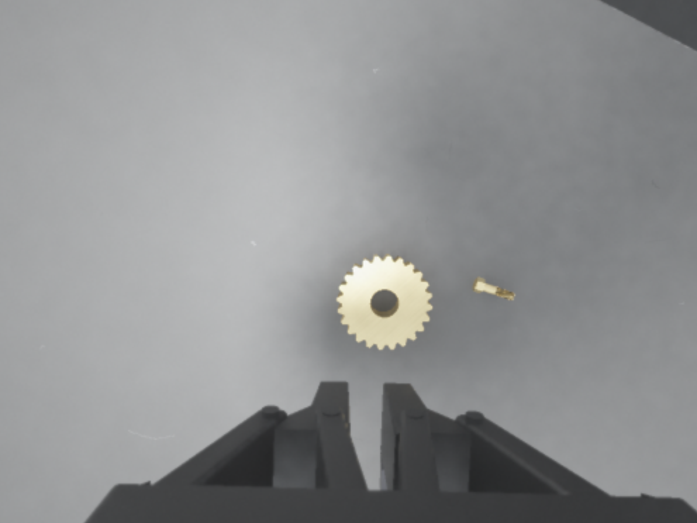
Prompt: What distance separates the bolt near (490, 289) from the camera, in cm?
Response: 26.9 cm

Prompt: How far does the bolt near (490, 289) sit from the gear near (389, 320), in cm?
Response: 6.2 cm

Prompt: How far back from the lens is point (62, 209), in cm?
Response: 27.6 cm

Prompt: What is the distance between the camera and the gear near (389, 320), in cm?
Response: 26.3 cm

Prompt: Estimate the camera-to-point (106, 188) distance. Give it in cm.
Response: 27.4 cm

